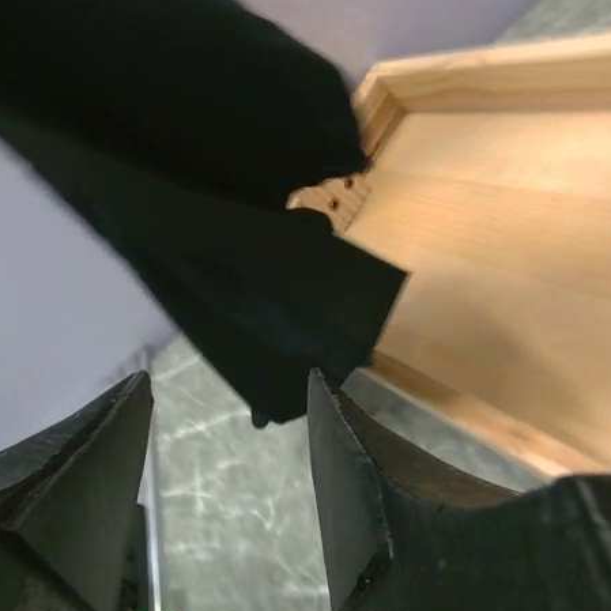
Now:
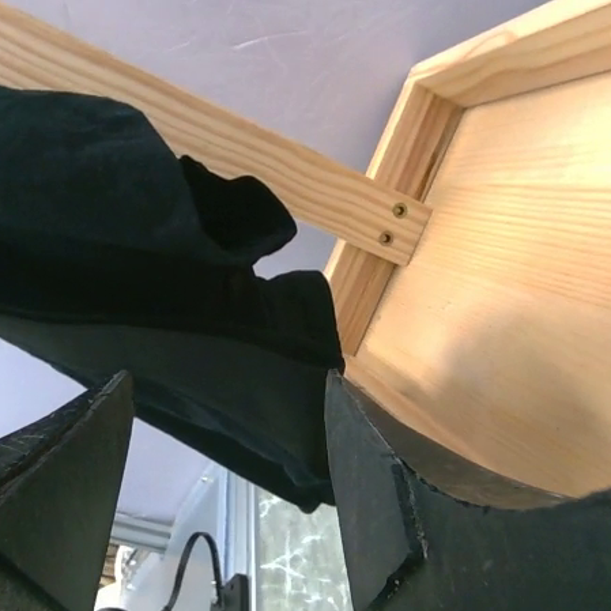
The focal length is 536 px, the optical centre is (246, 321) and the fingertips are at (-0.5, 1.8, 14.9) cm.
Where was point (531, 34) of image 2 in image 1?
[502, 64]
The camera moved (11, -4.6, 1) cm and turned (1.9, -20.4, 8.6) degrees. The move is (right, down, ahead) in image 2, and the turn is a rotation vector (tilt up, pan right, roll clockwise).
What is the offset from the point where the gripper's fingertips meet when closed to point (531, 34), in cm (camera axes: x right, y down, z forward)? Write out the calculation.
In image 1: (502, 64)
Lens distortion: small
With the camera's turn undone = (502, 64) rotated by (-1.9, 20.4, -8.6) degrees = (731, -41)
Shift in x = 731 - 531 = 200 px
Pixels from centre = 731 - 246 = 485 px
Depth = (focal length · move right - pixels from centre · move ahead) / shift = (536 · 11 - 485 · 1) / 200 = (5896 - 485) / 200 = 5411 / 200 = 27.1 cm
Right of the camera ≈ 14.6 cm
Down from the camera ≈ -14.7 cm
From the fingertips = (right, down, depth) - fingertips = (14.6, -14.7, 27.1) - (-0.5, 1.8, 14.9) = (15.1, -16.5, 12.2) cm
Between the fingers? no
